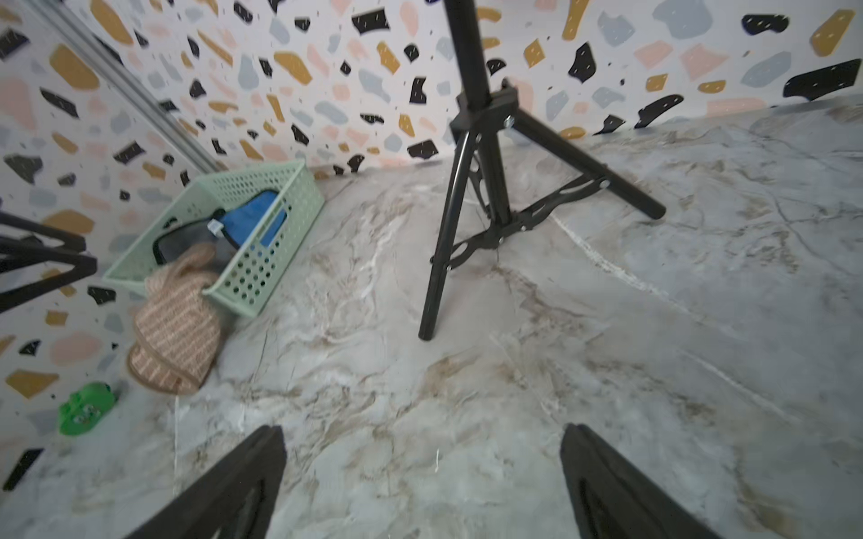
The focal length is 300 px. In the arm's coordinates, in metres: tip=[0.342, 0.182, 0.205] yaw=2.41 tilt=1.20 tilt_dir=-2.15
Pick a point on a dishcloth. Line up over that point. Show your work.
Dishcloth: at (175, 327)
Spot straight below the gripper: (514, 501)
Error right in the image: about -0.392 m
Error up in the image: about 0.173 m
Image right, in the arm's axes = (cos(yaw), sin(yaw)) = (cos(2.41), sin(2.41)) = (-0.744, 0.668)
Image up, in the arm's axes = (-sin(yaw), cos(yaw)) = (-0.668, -0.744)
Move = error right * image right + error up * image up = -0.392 * (-0.744, 0.668) + 0.173 * (-0.668, -0.744) = (0.176, -0.391) m
Goal = tip + move = (0.342, 0.182) + (0.176, -0.391) = (0.518, -0.209) m
Distance to move = sqrt(0.176^2 + (-0.391)^2) = 0.429 m
Lined up to begin with (within 0.02 m)? 0.429 >= 0.02, so no
